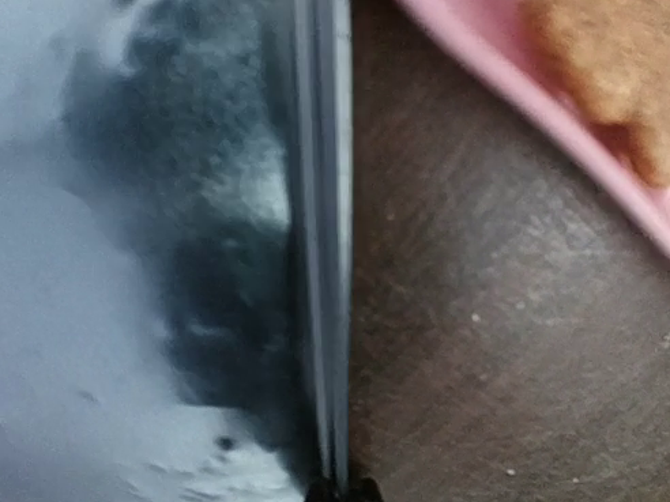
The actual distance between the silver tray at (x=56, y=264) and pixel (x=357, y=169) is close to 0.05 metres.
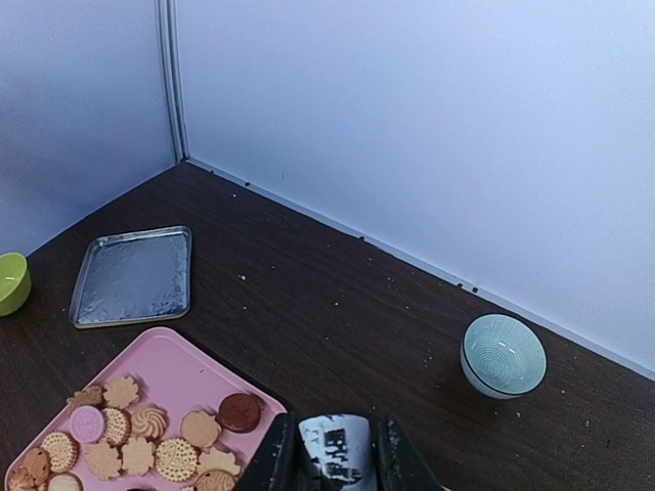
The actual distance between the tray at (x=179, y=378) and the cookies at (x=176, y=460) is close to 0.10 metres.
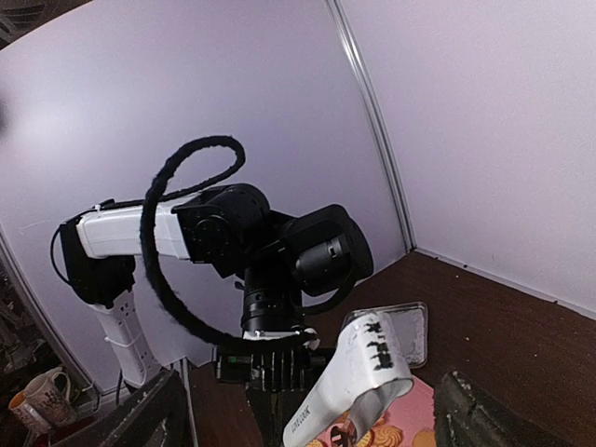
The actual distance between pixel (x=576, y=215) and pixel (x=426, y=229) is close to 0.46 metres.
